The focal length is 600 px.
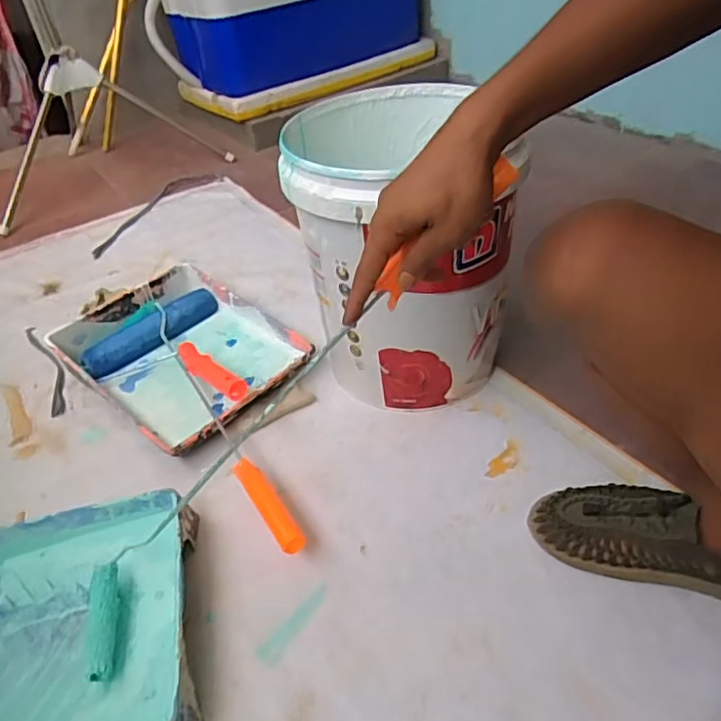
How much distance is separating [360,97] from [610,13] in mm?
504

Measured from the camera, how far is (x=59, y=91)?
1.360 metres

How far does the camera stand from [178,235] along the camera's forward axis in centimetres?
126.1

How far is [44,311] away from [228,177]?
0.548m

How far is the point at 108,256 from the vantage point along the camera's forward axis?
122.3 cm

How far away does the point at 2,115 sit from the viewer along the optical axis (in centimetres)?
184.0

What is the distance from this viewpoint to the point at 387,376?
797 millimetres

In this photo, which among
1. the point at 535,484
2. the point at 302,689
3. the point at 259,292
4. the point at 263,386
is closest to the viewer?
the point at 302,689

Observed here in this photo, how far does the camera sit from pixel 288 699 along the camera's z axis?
0.568 m

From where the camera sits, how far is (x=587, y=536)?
2.056ft

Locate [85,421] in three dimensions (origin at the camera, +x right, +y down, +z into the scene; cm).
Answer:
(-40.1, 8.9, 87.3)

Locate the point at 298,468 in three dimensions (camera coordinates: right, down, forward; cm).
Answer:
(-8.0, 13.9, 77.2)

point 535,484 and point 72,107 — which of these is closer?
point 535,484

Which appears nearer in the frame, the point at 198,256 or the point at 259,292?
the point at 259,292

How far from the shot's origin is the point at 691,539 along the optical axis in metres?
0.567

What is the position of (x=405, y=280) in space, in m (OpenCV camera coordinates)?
(0.034, -0.059, 0.446)

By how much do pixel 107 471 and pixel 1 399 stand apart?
0.261 meters

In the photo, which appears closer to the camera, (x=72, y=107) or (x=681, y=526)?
(x=681, y=526)

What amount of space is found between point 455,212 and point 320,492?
44.5 cm

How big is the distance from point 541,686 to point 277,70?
1.447m

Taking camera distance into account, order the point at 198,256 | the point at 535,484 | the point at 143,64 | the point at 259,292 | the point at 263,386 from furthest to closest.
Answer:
the point at 143,64, the point at 198,256, the point at 259,292, the point at 263,386, the point at 535,484

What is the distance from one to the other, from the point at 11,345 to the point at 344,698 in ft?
2.669

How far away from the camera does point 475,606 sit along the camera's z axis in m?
0.624
